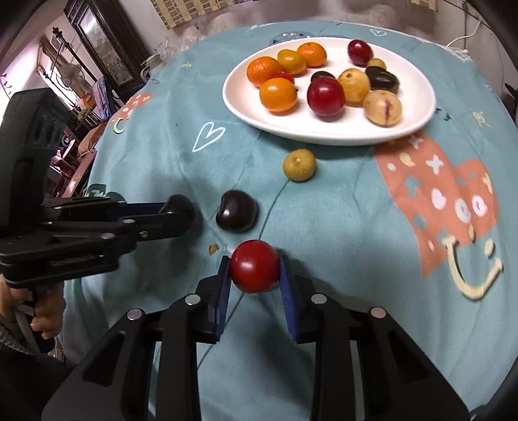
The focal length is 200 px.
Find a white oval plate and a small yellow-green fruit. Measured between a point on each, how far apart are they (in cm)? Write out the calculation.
White oval plate: pixel (330, 134), depth: about 12.9 cm
Small yellow-green fruit: pixel (298, 165), depth: about 14.7 cm
Offset in the image plane: about 2.9 cm
Depth offset = 14.7 - 12.9 = 1.8 cm
Total distance = sqrt(offset in the image plane^2 + depth offset^2) = sqrt(2.9^2 + 1.8^2) = 3.4 cm
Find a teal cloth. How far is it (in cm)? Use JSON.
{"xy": [324, 210], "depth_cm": 14.4}
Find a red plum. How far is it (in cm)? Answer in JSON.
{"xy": [255, 266], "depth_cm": 10.8}
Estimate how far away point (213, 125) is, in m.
0.23
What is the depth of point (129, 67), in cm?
97.5
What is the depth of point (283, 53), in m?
0.20
